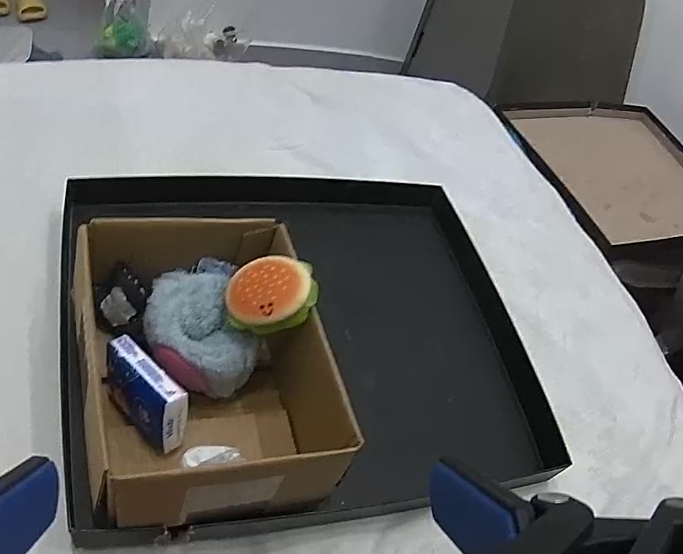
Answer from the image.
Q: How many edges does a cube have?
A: Twelve edges
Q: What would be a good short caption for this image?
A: A smiling burger toy perches on the edge of a box of odds and ends.
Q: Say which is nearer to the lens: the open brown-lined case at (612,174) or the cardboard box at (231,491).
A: Checking the open brown-lined case at (612,174) against the cardboard box at (231,491), the one with less depth is the cardboard box.
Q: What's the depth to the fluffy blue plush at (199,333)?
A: The fluffy blue plush at (199,333) sits 38.7 cm from the camera.
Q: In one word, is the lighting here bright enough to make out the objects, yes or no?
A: Yes
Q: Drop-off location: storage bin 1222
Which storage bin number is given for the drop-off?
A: The drop-off is storage bin 1222.
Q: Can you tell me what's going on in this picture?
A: An open cardboard box holding a fluffy blue item, a blue and white carton and a smiling burger toy sits in a black tray on a white-covered table, with two blue-padded gripper fingers at the bottom edge.
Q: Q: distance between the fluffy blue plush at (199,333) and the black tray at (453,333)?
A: The 3D distance between the fluffy blue plush at (199,333) and the black tray at (453,333) comes to 26.8 cm.
